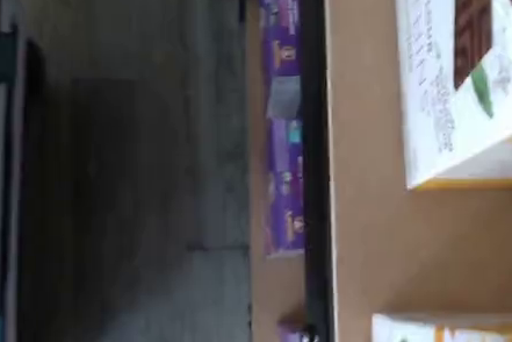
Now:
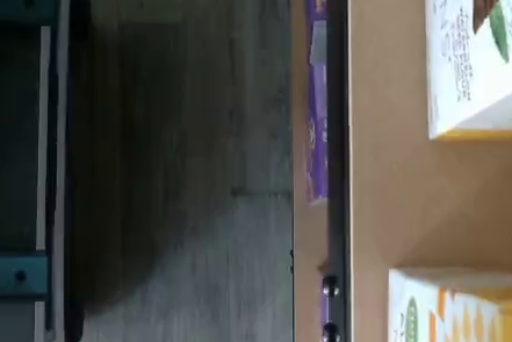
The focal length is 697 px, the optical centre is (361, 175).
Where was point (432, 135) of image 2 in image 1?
[410, 185]
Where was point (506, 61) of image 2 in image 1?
[490, 115]
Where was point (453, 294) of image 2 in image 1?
[452, 331]
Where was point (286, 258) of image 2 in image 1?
[243, 314]
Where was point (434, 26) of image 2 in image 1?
[411, 83]
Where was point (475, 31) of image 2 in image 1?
[456, 89]
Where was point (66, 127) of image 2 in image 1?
[20, 184]
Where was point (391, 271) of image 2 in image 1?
[375, 316]
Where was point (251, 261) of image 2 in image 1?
[207, 317]
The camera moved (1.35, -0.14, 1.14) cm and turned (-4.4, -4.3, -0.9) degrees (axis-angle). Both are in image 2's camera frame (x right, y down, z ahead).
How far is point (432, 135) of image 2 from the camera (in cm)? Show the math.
Same point in image 1: (410, 185)
Lens distortion: small
Without the rotation = (410, 185) rotated by (4.4, 4.3, 0.9) degrees = (463, 132)
Parallax in x = 463 − 432 = 31 px
Pixels from centre = 463 − 361 = 102 px
Depth = (focal length × move right − pixels from centre × move ahead) / parallax = (697 × 1.35 − 102 × 1.14) / 31 = (940.95 − 116.28) / 31 = 824.67 / 31 = 26.6 cm
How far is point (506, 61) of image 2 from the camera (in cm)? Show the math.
Same point in image 1: (490, 115)
Lens distortion: small
Without the rotation = (490, 115) rotated by (4.4, 4.3, 0.9) degrees = (548, 62)
Parallax in x = 548 − 506 = 42 px
Pixels from centre = 548 − 361 = 187 px
Depth = (focal length × move right − pixels from centre × move ahead) / parallax = (697 × 1.35 − 187 × 1.14) / 42 = (940.95 − 213.18) / 42 = 727.77 / 42 = 17.3 cm
